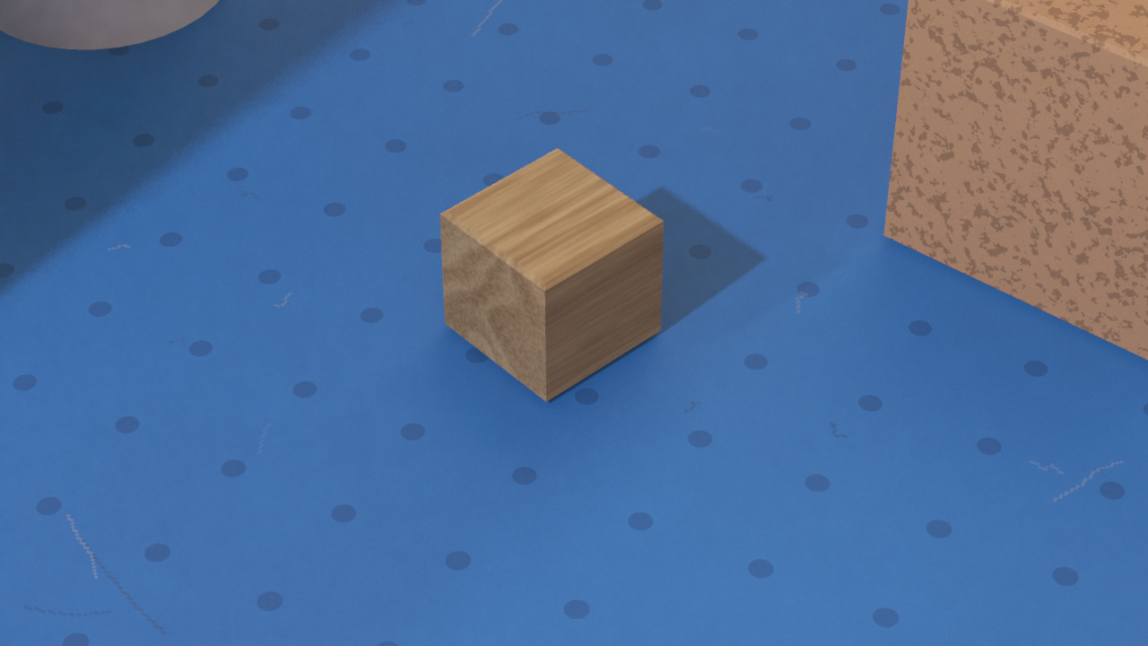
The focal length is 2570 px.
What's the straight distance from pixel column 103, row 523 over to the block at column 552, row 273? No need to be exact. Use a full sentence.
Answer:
Going straight from pixel column 103, row 523 to the block at column 552, row 273 covers 8 centimeters.
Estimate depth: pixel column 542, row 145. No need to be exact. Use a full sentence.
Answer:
In this image, the depth of pixel column 542, row 145 is roughly 47 centimeters.
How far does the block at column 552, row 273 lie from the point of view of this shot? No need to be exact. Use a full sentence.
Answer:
The block at column 552, row 273 has a depth from the camera of 40 centimeters.
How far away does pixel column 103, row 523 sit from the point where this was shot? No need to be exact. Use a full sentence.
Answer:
The depth of pixel column 103, row 523 is 40 centimeters.
